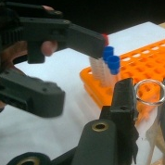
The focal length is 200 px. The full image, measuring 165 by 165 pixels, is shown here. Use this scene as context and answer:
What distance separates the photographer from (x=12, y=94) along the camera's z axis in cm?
13.5

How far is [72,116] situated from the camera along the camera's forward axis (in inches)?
13.45

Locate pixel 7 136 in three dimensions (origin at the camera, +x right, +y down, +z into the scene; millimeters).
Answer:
(-110, 83, 336)

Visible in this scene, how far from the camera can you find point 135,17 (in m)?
1.402

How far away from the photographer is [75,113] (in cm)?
34.6

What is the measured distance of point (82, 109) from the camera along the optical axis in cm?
34.9

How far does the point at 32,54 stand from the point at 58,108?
108 mm

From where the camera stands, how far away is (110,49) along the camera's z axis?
253 millimetres

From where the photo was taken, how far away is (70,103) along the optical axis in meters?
0.368

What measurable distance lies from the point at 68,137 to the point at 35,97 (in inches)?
7.56

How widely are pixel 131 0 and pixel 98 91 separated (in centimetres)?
119.8

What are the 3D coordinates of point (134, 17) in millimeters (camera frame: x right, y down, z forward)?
(362, -464, 1387)

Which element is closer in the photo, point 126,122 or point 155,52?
point 126,122

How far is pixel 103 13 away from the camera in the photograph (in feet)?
3.981

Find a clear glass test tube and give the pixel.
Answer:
[147,134]

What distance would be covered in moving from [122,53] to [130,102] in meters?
0.423

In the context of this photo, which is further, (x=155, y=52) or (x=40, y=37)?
(x=155, y=52)

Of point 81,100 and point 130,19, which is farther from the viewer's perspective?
point 130,19
